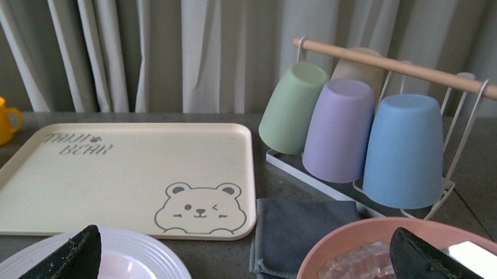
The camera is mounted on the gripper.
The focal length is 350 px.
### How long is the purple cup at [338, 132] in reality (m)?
0.118

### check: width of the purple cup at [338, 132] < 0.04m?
No

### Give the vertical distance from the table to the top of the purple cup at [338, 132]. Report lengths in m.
0.161

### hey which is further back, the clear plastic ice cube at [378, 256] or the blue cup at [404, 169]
blue cup

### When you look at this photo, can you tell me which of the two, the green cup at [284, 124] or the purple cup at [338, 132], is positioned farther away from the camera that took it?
green cup

